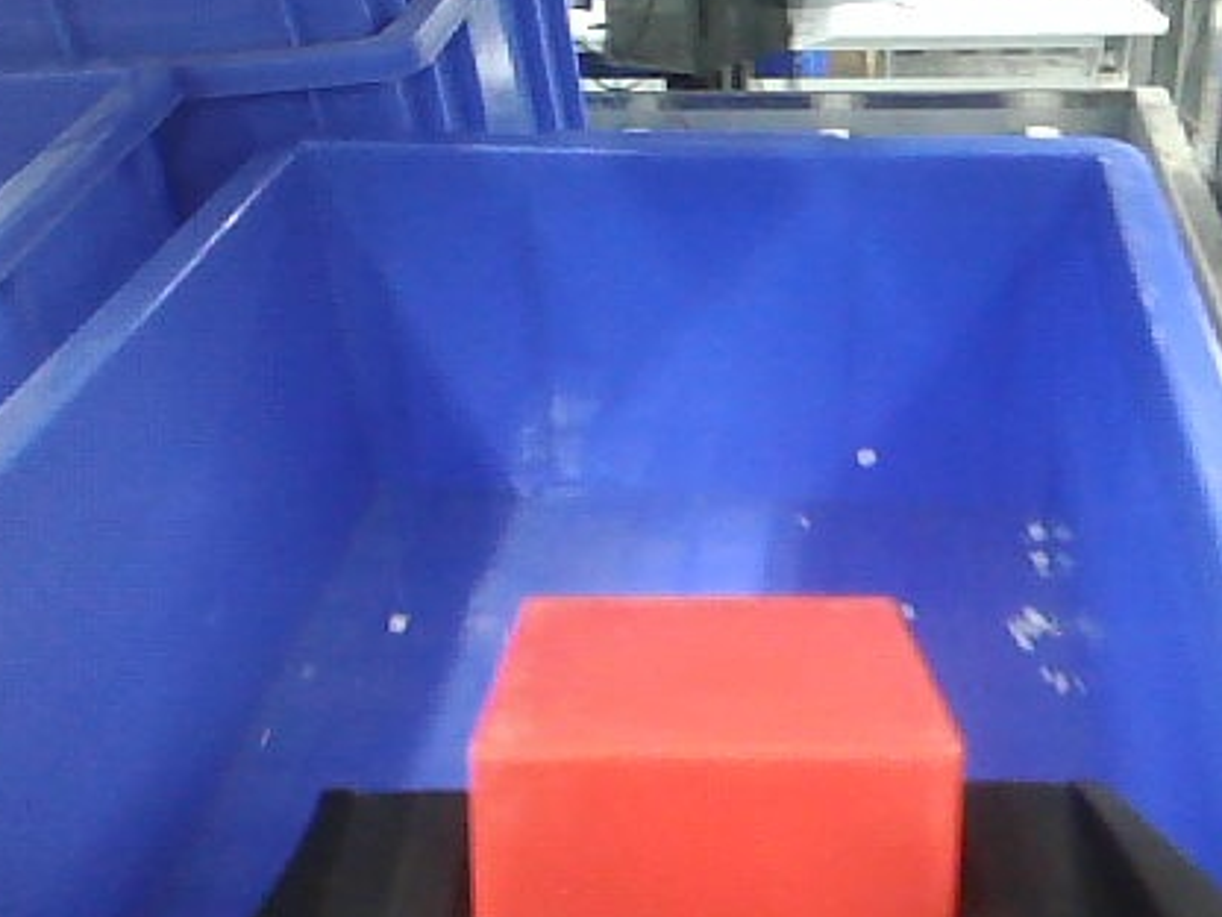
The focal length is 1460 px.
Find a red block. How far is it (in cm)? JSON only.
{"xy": [718, 783], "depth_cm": 10.1}
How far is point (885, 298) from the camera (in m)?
0.601
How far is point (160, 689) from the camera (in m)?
0.479
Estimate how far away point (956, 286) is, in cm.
59.6
